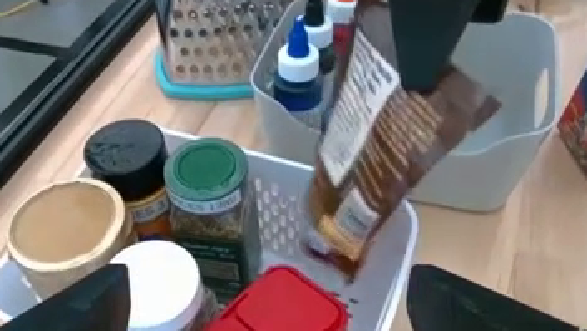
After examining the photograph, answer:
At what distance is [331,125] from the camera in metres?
0.248

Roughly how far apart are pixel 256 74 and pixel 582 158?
249mm

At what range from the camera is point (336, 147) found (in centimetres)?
24.2

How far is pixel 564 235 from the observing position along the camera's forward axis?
15.21 inches

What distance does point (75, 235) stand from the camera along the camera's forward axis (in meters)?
0.243

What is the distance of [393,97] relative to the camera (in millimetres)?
223

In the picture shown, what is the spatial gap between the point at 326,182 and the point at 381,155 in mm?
30

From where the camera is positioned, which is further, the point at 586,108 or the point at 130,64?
the point at 130,64

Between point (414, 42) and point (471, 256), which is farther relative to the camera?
point (471, 256)

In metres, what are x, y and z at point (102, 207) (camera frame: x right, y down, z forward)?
(-0.095, 0.020, 0.256)

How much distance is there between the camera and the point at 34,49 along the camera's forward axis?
6.945ft

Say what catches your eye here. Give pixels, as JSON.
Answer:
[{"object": "grey bin", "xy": [499, 128]}]

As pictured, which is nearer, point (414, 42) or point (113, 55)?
point (414, 42)

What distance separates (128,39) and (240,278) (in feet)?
1.150

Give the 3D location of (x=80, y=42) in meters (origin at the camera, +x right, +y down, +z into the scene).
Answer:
(-0.873, -0.505, 2.141)

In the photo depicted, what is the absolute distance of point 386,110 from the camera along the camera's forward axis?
225 mm

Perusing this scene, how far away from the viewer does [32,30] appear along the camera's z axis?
2.208 metres

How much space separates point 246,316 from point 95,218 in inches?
3.42
